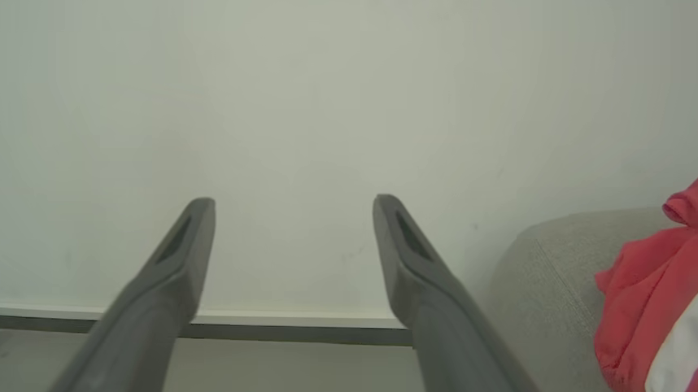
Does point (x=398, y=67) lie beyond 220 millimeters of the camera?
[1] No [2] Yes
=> [2] Yes
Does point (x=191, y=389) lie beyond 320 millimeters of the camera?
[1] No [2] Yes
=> [2] Yes
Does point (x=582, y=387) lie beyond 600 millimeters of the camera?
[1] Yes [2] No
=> [2] No
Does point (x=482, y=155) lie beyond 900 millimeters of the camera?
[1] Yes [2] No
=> [2] No
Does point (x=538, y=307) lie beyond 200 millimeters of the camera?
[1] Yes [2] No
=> [1] Yes
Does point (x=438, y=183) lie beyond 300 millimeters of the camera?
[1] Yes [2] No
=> [1] Yes
